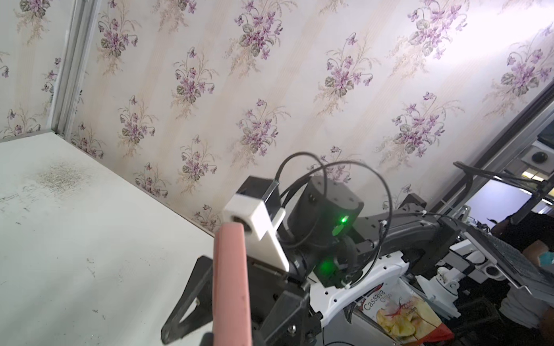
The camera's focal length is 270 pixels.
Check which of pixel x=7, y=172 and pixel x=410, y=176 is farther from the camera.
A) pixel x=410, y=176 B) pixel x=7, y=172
A
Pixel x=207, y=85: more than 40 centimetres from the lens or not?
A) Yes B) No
A
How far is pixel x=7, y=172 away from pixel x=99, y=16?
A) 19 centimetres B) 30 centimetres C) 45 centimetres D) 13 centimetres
C
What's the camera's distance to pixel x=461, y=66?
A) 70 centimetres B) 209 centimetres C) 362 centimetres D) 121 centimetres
A
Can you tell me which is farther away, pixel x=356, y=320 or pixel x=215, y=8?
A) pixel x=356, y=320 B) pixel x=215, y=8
A
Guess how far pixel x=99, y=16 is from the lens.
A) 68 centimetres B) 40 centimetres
A
